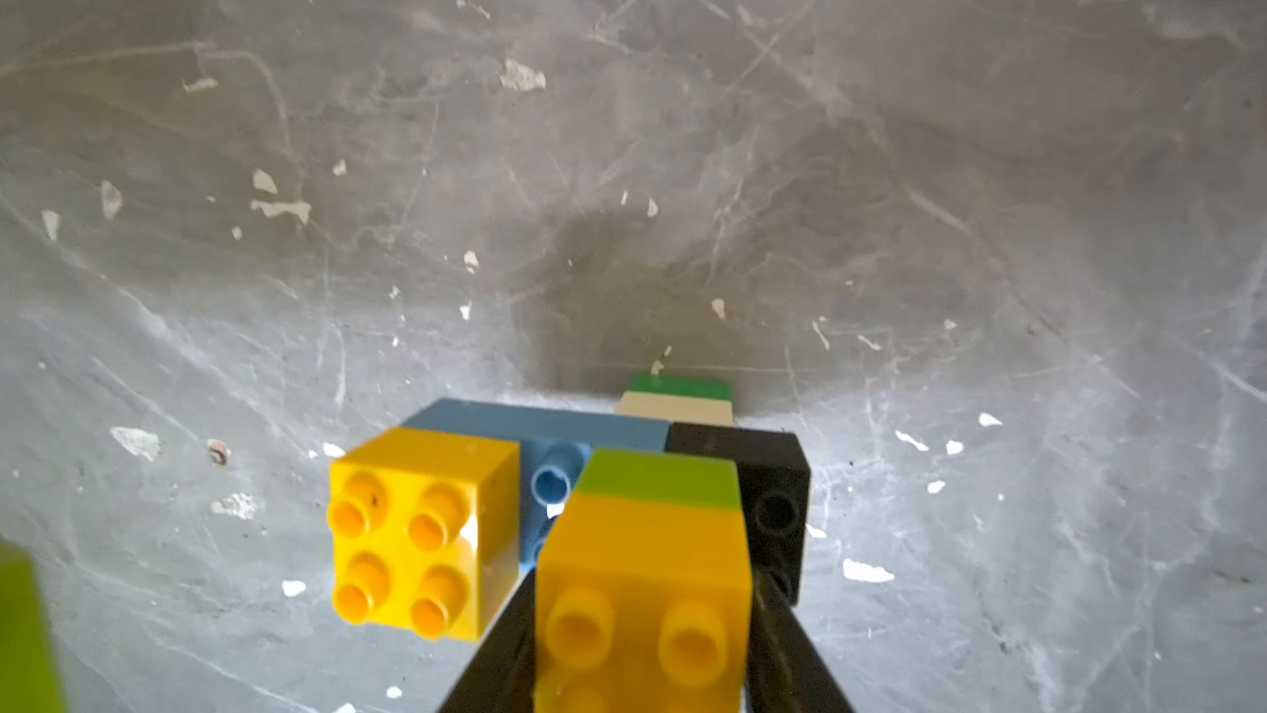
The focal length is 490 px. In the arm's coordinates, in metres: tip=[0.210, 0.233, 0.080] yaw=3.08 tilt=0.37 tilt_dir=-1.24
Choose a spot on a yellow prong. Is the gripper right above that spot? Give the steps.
Yellow prong: at (579, 628)
Going straight down, the gripper lands at: (643, 591)
Gap right in the image ≈ -0.007 m
Gap up in the image ≈ 0.011 m (as if seen from straight overhead; perspective puts the point's pixel below the landing spot)
Image right, in the arm's axes = (cos(yaw), sin(yaw)) = (cos(3.08), sin(3.08)) = (-0.998, 0.062)
Image up, in the arm's axes = (-sin(yaw), cos(yaw)) = (-0.062, -0.998)
Move = gap right * image right + gap up * image up = -0.007 * (-0.998, 0.062) + 0.011 * (-0.062, -0.998) = (0.006, -0.011) m
Target = tip + move = (0.210, 0.233) + (0.006, -0.011) = (0.216, 0.222) m
Length of the move = sqrt(0.006^2 + (-0.011)^2) = 0.013 m
Lined up (within 0.02 m)? 0.013 < 0.02, so yes
